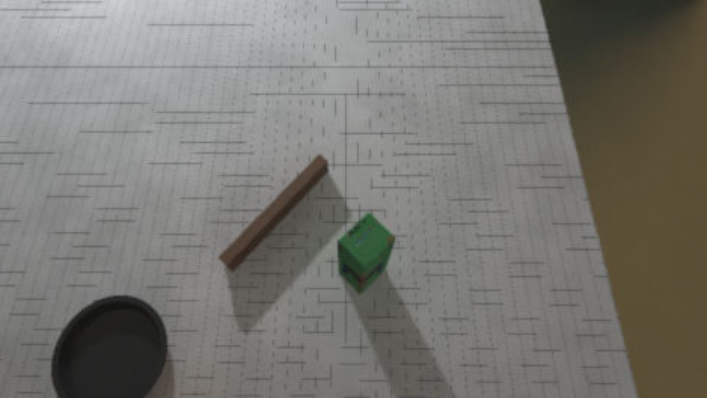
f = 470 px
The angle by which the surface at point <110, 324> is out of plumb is 90°.
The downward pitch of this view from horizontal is 68°.
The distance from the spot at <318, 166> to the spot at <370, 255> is 0.13 m.
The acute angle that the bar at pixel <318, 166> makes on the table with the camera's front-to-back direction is 37°.
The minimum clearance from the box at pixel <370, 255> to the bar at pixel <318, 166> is 0.07 m.
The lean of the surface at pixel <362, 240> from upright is 90°.
